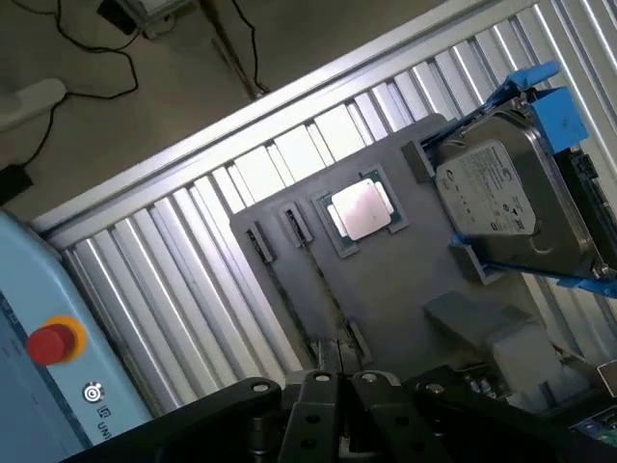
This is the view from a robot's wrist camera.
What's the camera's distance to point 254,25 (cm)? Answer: 113.8 cm
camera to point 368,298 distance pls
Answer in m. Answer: 0.328 m
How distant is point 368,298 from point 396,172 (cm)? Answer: 11.1 cm
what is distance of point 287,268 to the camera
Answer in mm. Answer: 329 mm
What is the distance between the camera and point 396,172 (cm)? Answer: 32.5 cm
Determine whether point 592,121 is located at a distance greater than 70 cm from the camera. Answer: no
